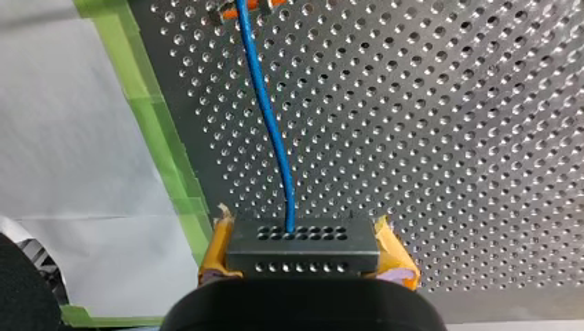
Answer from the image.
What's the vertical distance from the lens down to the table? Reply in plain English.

The camera is 13.3 inches above the table.

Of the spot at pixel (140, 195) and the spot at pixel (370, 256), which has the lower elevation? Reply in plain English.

Of the spot at pixel (140, 195) and the spot at pixel (370, 256), the spot at pixel (140, 195) is lower.

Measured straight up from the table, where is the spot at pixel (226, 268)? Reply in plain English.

Relative to the table, the height of the spot at pixel (226, 268) is 10.5 inches.

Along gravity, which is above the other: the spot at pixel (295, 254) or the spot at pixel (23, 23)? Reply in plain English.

Of the spot at pixel (295, 254) and the spot at pixel (23, 23), the spot at pixel (295, 254) is higher.

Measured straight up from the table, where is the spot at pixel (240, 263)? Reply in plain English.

Measured up from the table, the spot at pixel (240, 263) is at 10.5 inches.

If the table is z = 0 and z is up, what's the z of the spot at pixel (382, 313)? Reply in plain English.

Measured up from the table, the spot at pixel (382, 313) is at 11.4 inches.

